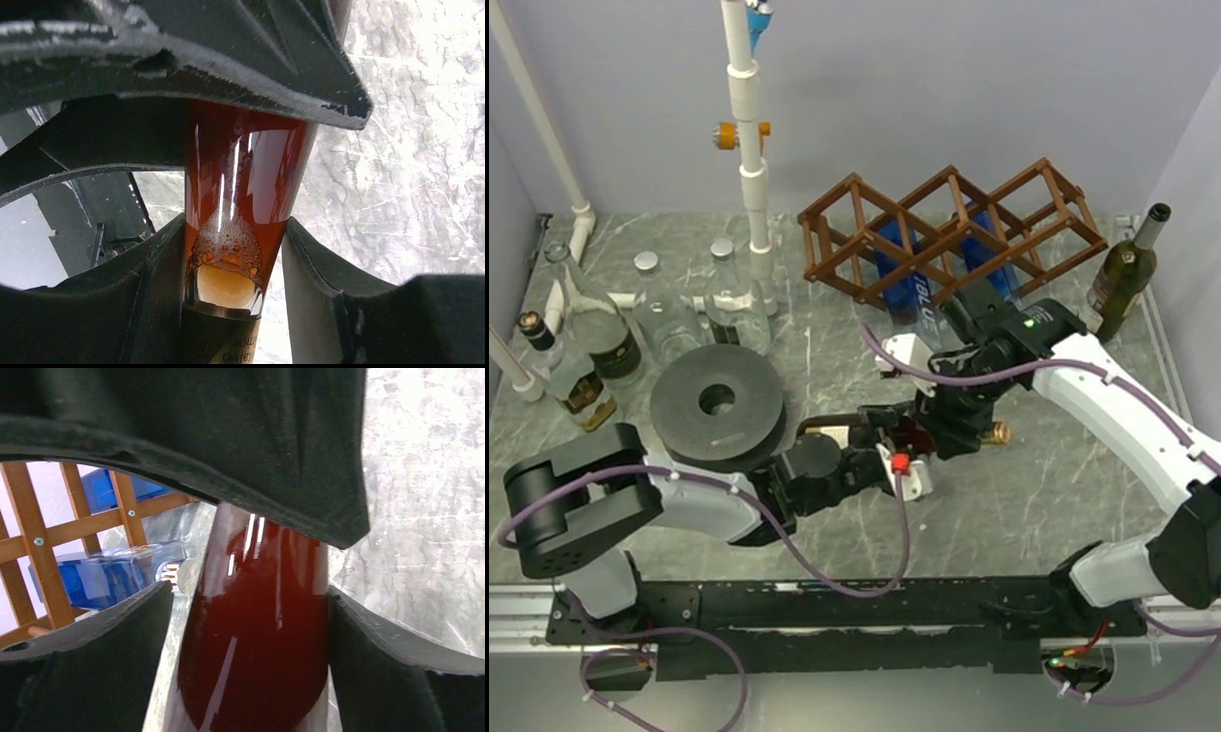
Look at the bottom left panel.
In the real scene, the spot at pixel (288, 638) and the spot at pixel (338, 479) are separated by 55 millimeters, point to point.
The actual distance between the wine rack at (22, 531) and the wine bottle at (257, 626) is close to 296 millimeters.
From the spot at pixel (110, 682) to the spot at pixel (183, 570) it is 190 millimeters.
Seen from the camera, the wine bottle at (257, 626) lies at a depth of 108 millimeters.
